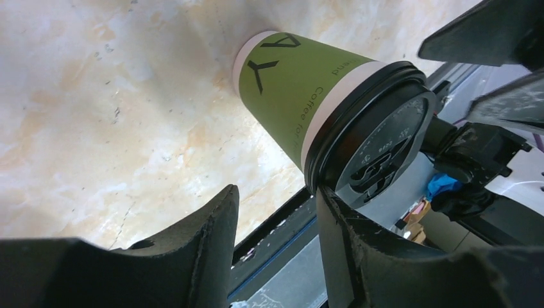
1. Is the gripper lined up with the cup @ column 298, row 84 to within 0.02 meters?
no
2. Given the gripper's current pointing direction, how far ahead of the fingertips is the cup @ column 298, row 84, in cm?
Approximately 4.4 centimeters.
